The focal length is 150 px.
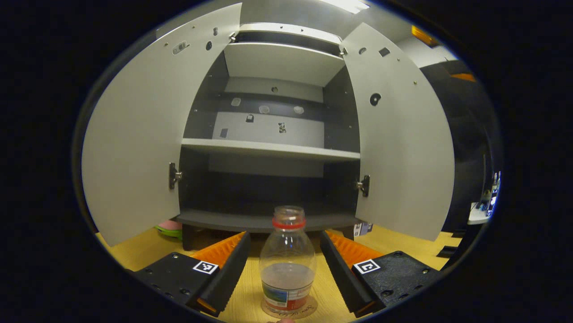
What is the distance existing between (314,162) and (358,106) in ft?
0.963

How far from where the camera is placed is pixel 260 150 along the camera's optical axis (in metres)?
0.333

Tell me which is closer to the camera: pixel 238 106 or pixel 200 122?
pixel 200 122

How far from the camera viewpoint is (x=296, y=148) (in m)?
0.327

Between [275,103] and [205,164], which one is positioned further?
[275,103]

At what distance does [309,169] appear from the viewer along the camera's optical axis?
0.578 meters

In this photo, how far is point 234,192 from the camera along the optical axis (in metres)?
0.537

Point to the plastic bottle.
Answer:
(287,264)

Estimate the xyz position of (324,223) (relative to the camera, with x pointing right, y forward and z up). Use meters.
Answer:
(0.096, 0.310, -0.164)

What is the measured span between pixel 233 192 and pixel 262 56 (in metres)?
0.642

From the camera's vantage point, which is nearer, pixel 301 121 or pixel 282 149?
pixel 282 149

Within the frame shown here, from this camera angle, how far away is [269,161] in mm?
546

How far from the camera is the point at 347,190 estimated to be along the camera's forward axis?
16.19 inches

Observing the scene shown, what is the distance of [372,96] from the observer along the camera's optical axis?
0.960 feet

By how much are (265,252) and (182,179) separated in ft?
0.929

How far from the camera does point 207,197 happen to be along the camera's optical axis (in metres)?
0.479

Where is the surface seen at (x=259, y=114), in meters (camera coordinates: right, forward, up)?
(-0.108, 0.574, 0.238)

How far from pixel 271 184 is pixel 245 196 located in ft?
0.389
